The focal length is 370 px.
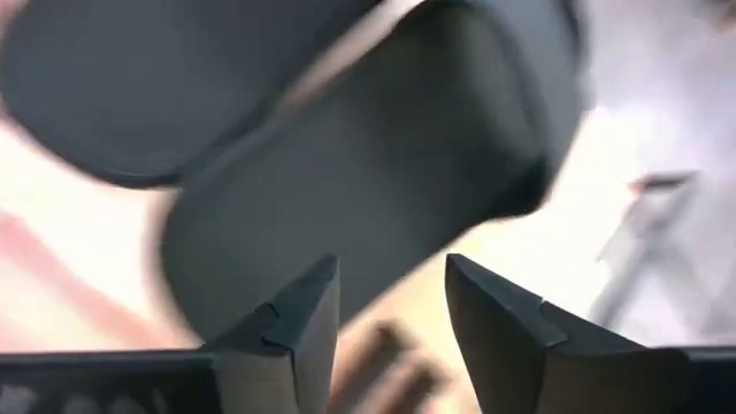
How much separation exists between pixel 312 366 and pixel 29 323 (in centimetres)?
28.7

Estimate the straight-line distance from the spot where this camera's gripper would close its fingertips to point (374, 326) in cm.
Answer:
23.3

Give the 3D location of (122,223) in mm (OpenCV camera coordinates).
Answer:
(-178, 13, 272)

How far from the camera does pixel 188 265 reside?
0.28 m

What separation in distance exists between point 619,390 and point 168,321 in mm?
306

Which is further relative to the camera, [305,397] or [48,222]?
[48,222]

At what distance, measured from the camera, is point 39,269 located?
25.4 cm

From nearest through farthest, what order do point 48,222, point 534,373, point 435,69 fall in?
point 534,373 < point 435,69 < point 48,222

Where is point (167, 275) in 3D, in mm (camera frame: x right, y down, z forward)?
(-148, 51, 278)

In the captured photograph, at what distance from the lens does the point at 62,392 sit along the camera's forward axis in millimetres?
35

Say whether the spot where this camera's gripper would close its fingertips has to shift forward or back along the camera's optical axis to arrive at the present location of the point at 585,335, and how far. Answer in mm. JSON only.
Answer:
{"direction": "back", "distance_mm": 49}

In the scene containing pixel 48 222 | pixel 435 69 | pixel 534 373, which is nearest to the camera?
pixel 534 373

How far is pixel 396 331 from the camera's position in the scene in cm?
33.3

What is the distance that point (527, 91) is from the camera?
23.5 cm

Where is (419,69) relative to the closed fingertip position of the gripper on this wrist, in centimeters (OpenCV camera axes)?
(2.0, -9.8, 10.9)

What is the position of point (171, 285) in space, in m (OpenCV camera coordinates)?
(-0.146, 0.060, 0.281)

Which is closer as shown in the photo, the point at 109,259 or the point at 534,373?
the point at 534,373

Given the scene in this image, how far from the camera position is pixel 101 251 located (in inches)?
10.52

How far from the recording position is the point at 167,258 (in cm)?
27.7

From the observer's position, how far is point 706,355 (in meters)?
0.04

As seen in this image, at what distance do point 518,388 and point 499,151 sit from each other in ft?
0.61

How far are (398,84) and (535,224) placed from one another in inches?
5.70

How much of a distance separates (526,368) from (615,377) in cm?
2.1

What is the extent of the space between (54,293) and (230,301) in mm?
118

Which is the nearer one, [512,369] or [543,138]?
[512,369]

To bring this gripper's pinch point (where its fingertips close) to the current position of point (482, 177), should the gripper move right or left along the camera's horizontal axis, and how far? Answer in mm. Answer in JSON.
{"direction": "right", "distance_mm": 62}

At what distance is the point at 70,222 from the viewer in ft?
0.85
